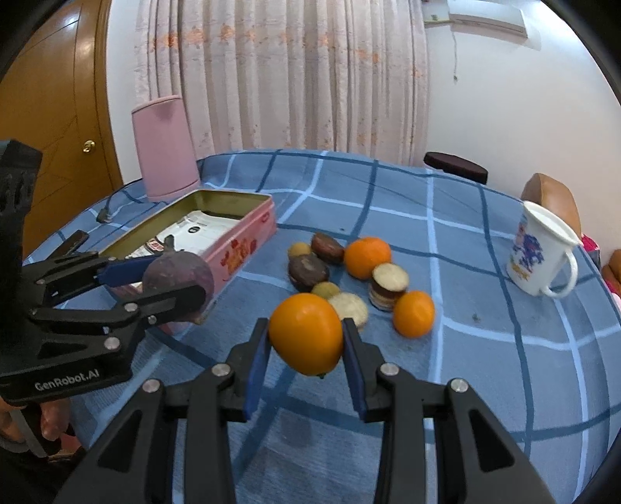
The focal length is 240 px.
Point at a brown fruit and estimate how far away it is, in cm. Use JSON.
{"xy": [324, 245], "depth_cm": 23.7}
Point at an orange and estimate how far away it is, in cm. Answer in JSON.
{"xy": [305, 329], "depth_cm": 9.8}
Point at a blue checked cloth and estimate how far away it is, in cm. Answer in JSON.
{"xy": [499, 328], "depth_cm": 16.8}
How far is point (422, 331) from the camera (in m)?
0.163
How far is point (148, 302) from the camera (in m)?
0.103
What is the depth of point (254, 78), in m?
0.921
